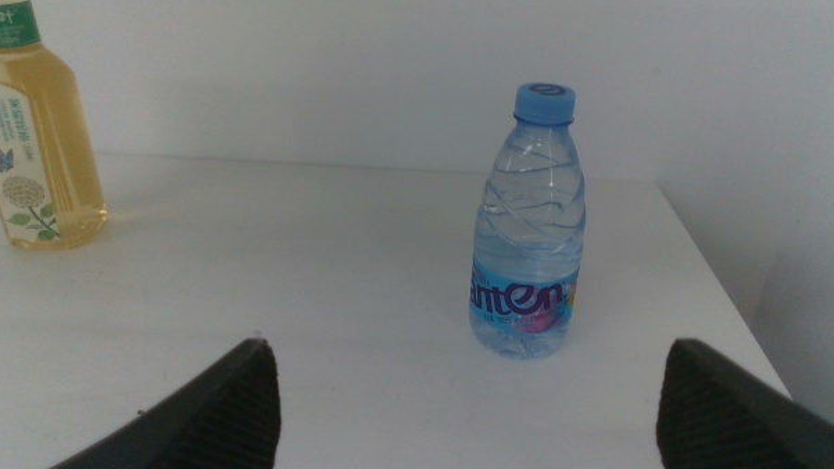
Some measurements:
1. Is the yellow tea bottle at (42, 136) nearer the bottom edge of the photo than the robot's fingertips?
no
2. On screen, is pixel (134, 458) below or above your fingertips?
below
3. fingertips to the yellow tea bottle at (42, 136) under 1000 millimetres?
yes
